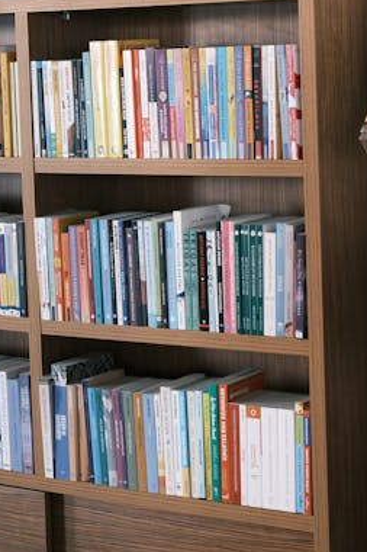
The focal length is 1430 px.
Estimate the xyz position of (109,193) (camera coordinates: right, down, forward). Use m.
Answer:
(-0.21, -0.23, 4.00)

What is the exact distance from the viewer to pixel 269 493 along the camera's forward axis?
344 centimetres

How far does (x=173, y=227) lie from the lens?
11.6 feet

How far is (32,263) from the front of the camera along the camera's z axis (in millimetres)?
3756

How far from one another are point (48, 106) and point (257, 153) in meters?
0.62

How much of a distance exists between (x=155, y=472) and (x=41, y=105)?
3.22 feet

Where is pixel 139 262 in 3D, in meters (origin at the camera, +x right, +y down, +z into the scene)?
(-0.11, -0.03, 3.59)

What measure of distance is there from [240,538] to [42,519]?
594 mm

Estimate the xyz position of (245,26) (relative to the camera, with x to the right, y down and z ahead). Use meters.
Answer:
(0.16, -0.64, 3.69)

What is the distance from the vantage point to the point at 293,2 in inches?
143

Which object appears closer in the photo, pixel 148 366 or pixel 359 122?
pixel 359 122

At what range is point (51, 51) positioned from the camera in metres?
3.75

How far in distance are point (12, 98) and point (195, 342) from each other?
0.83 metres

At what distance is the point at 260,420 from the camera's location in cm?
344

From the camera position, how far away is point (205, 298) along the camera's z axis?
11.5 feet

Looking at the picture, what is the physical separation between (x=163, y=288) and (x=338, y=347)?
0.48 m

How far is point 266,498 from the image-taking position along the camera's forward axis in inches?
136

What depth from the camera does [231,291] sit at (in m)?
3.44

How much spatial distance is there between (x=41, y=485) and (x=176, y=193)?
86 centimetres
